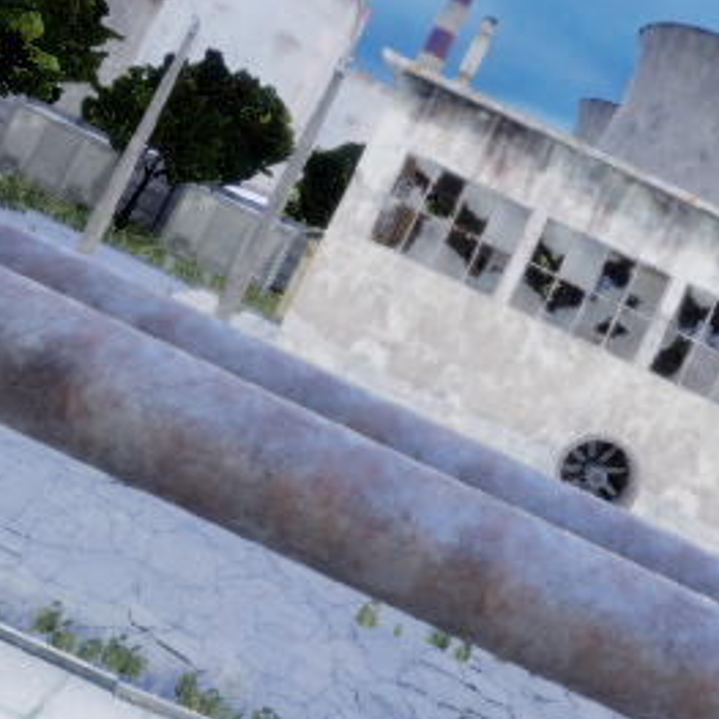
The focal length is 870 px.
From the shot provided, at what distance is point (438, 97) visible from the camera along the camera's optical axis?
2220 cm

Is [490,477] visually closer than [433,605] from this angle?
No

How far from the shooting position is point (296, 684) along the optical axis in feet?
42.8

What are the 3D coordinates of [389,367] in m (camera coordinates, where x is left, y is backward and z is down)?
(-0.92, -23.33, 0.08)

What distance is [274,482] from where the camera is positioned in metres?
3.77

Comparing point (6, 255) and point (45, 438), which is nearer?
point (45, 438)

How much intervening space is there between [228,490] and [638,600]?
5.77 feet

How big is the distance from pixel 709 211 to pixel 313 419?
20210 millimetres

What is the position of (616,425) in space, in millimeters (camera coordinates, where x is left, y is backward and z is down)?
(-6840, -22857, 1642)

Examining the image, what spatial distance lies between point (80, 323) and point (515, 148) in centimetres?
1974

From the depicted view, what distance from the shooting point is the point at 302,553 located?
12.7 feet

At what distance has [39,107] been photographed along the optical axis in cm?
4518

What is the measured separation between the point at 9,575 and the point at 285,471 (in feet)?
33.0

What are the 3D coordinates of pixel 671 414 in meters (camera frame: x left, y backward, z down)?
(-8.28, -22.67, 1.38)

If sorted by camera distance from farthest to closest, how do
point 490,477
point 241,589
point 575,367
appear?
1. point 575,367
2. point 241,589
3. point 490,477

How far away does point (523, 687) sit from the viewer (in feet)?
51.7

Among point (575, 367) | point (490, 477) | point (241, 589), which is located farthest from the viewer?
point (575, 367)

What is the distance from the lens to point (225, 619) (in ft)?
45.6

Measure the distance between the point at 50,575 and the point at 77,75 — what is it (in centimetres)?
4509

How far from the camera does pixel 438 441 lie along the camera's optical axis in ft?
15.9

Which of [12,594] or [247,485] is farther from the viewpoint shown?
[12,594]

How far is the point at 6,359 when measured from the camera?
3.82 meters

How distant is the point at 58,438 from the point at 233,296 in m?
15.2
